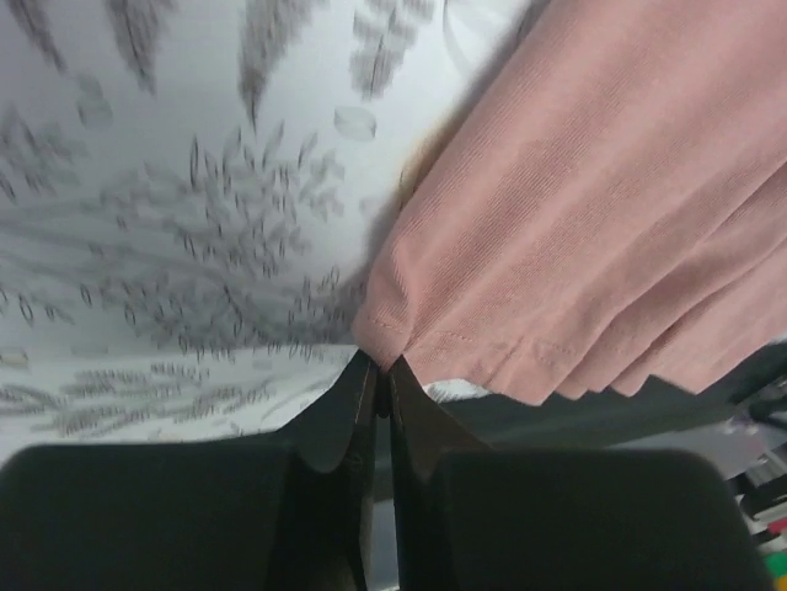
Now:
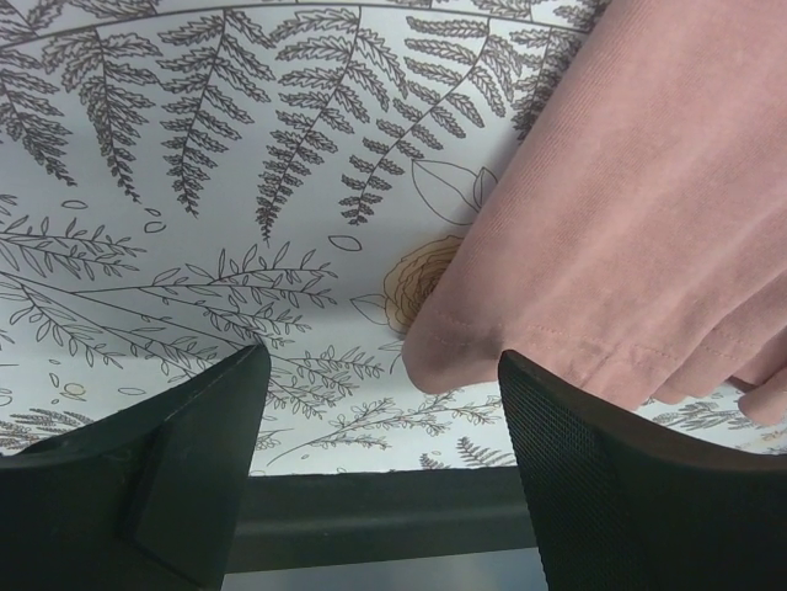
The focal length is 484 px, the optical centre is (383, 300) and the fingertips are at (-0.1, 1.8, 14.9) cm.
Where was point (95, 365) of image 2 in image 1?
[36, 323]
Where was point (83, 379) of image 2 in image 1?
[22, 345]
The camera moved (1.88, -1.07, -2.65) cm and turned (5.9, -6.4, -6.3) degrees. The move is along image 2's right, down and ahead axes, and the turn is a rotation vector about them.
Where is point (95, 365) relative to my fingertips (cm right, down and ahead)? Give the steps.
In image 1: (36, 323)
Lens distortion: small
With the camera's turn undone = (36, 323) rotated by (-5.9, 6.4, 6.3) degrees = (107, 337)
Shift in y = 337 − 365 = -28 px
Pixels from centre = 337 − 300 = 37 px
Depth = (focal length × move down − pixels from centre × move ahead) / shift = (484 × (-1.07) − 37 × (-2.65)) / (-28) = (-517.88 − (-98.05)) / (-28) = -419.83 / (-28) = 15.0 cm
Right of the camera ≈ -9.1 cm
Down from the camera ≈ 2.0 cm
From the fingertips = (right, down, depth) − fingertips = (-9.1, 2.0, 15.0) − (-0.1, 1.8, 14.9) = (-9.0, 0.2, 0.1) cm
Between the fingers? no
